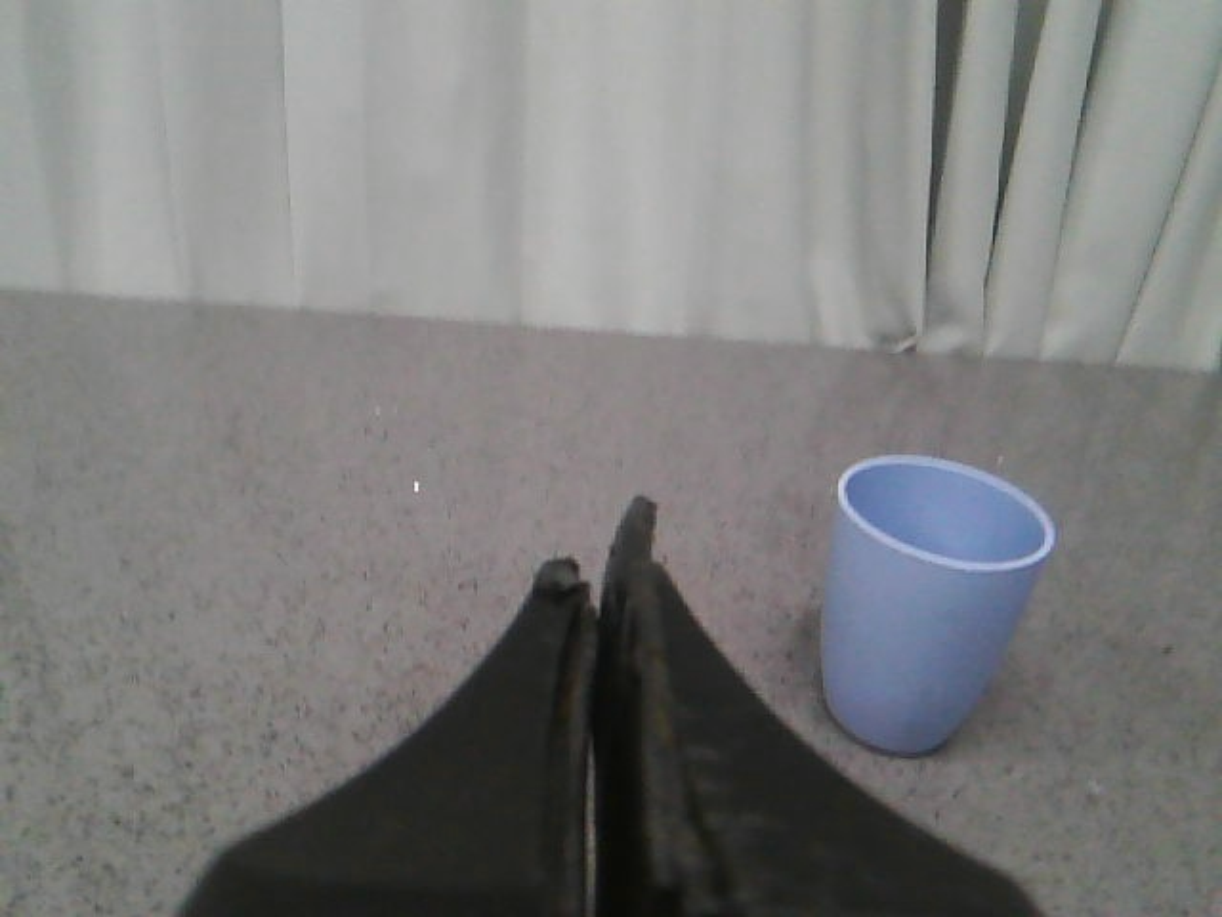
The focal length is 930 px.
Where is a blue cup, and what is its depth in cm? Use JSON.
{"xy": [923, 648], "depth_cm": 34.8}
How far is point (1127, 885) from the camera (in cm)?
33.9
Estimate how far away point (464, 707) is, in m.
0.083
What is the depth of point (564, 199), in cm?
75.3
